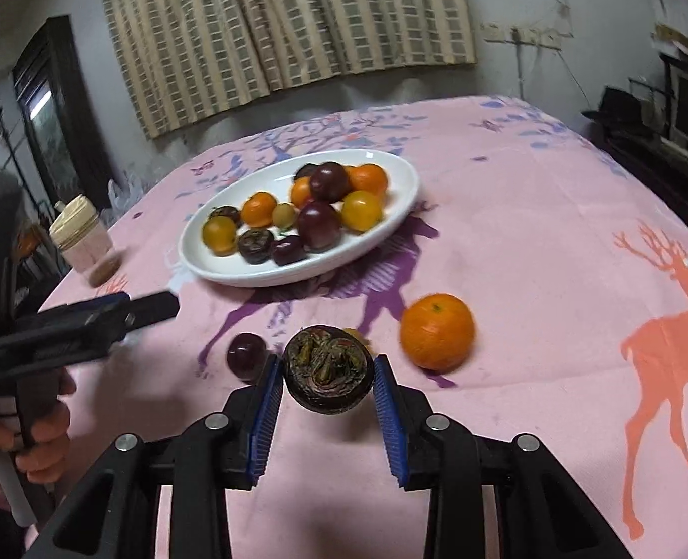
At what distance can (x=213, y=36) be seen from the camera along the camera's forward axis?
817 millimetres

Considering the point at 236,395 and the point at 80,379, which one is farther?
the point at 80,379

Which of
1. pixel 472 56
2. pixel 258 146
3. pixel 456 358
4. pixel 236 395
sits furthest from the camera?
pixel 472 56

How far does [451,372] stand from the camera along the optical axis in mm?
162

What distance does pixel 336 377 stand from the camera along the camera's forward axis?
109mm

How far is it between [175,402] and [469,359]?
194 millimetres

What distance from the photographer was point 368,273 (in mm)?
241

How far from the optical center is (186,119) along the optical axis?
108.2cm

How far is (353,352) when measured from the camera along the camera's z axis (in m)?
0.116

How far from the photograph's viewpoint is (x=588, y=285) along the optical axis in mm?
175

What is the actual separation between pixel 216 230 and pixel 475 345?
25.2cm

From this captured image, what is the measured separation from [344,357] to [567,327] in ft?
0.490

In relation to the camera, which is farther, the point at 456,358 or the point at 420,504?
the point at 456,358

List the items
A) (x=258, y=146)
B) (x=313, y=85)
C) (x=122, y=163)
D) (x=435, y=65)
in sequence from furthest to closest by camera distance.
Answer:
(x=122, y=163)
(x=313, y=85)
(x=435, y=65)
(x=258, y=146)

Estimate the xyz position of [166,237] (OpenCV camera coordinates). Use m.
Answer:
(-0.257, -0.062, 0.392)

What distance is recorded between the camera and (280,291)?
24.5cm

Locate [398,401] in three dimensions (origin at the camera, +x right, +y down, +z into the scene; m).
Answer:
(0.017, 0.038, 0.090)

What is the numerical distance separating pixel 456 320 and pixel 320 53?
1076mm

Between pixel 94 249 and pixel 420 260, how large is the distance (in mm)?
416

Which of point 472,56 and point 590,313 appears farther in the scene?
point 472,56

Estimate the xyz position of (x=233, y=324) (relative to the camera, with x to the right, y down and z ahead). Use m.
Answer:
(-0.087, 0.035, 0.231)

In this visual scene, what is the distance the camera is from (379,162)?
351mm

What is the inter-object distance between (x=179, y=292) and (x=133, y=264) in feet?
0.480
